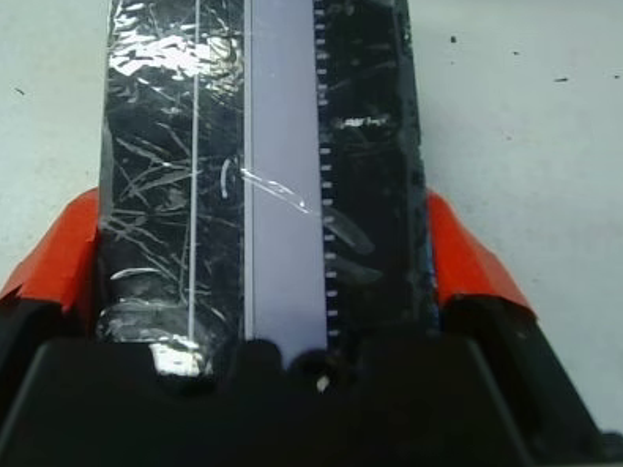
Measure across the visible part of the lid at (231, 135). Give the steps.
Actual size ~ 6.6 cm
Edges: (102, 148), (415, 117)
Size in the image = sqrt((415 - 102)**2 + (148 - 117)**2) = 315 px
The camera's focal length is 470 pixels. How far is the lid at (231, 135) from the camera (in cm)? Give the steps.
Depth = focal length * actual size / size in the image = 470 * 6.6 / 315 = 9.8 cm
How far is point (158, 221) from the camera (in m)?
0.10
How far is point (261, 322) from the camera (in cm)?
9.0
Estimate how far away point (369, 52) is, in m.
0.10
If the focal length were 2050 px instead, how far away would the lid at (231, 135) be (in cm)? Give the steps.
Depth = focal length * actual size / size in the image = 2050 * 6.6 / 315 = 43.0 cm
